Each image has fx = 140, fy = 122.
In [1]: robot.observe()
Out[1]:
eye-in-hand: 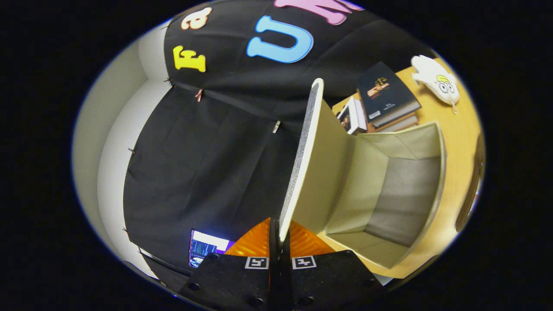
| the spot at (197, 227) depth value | 77 centimeters |
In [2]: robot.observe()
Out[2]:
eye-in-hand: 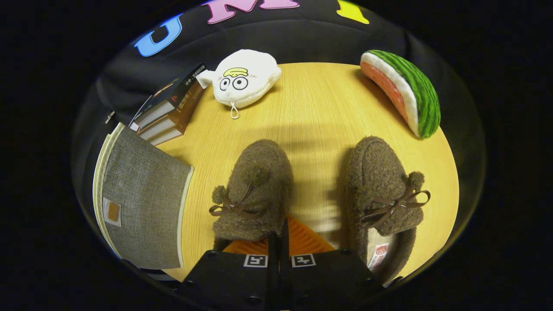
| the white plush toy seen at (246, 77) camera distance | 22 centimeters |
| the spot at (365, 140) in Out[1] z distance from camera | 30 centimeters |
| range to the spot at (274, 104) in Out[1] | 91 centimeters |
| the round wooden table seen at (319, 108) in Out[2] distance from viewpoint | 26 centimeters |
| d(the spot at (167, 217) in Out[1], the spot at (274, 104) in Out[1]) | 123 centimeters |
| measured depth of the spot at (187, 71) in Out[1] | 62 centimeters |
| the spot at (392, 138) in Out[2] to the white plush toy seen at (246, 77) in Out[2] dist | 30 centimeters |
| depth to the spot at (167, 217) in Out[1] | 71 centimeters |
